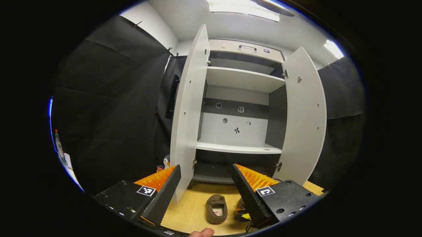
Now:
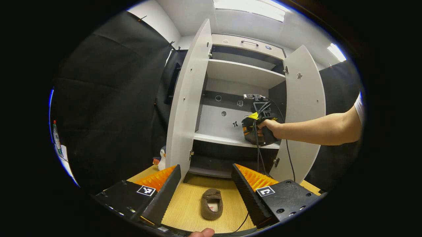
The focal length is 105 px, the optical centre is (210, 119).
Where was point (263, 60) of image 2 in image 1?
[262, 64]
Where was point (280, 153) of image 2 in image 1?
[282, 157]
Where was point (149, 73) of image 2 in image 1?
[149, 82]
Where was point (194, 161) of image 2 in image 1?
[197, 169]
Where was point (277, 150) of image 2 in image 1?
[279, 155]
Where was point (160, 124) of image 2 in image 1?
[162, 133]
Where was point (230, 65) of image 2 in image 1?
[229, 71]
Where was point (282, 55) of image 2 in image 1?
[280, 58]
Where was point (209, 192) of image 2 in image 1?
[213, 198]
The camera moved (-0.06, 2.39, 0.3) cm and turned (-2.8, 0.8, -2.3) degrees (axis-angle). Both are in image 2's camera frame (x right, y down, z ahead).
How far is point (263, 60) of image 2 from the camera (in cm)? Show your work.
In image 1: (262, 64)
Lens distortion: too large to triangulate
Estimated depth ≈ 57.0 cm
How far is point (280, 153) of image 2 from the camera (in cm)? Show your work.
In image 1: (282, 157)
Lens distortion: too large to triangulate
Estimated depth ≈ 45.1 cm
